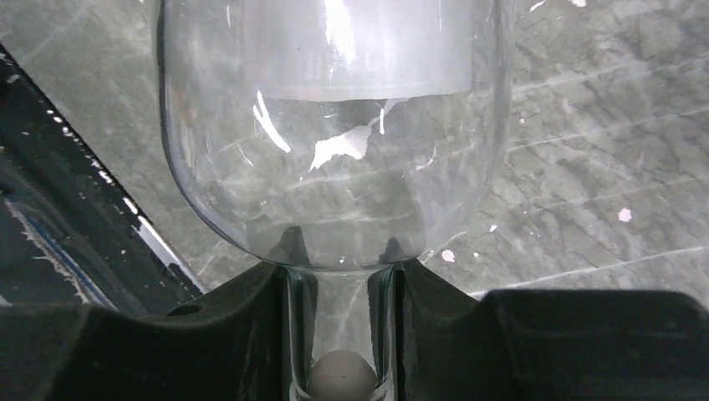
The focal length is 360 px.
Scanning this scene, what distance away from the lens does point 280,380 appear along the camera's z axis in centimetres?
9.9

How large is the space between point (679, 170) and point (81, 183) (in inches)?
13.06

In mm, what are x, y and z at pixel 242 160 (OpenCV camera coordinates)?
(-64, -20, 195)

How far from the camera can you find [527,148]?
0.615 ft

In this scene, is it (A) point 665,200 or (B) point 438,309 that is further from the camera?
(A) point 665,200

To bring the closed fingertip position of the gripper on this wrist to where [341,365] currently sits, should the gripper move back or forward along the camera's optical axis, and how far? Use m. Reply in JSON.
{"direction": "back", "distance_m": 0.038}

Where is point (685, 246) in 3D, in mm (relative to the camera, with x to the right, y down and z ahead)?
(174, 26, 192)

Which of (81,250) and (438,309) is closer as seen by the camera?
(438,309)

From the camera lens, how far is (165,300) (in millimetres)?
229

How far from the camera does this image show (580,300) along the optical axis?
0.034 meters

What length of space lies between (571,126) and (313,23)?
137 millimetres

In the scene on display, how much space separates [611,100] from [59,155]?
305mm

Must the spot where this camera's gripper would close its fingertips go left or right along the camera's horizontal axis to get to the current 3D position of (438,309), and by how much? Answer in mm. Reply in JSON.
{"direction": "right", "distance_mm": 21}

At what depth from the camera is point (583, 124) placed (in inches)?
7.18

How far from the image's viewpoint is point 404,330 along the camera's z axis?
8.1 cm

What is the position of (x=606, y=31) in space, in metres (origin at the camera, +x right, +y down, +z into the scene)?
(0.117, -0.080, 0.171)

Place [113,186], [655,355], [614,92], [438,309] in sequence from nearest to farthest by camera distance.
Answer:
[655,355] < [438,309] < [614,92] < [113,186]

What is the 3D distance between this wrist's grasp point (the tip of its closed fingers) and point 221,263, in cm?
10.8

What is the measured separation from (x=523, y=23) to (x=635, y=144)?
0.084 meters

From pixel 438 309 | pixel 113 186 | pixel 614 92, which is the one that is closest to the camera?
pixel 438 309

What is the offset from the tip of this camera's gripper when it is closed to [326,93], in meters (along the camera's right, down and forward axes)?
(-0.011, -0.069, 0.025)

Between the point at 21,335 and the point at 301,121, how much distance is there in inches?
6.22

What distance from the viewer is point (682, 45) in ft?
0.557

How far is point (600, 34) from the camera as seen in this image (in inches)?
6.77

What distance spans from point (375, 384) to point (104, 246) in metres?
0.201

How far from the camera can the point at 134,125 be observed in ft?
0.671
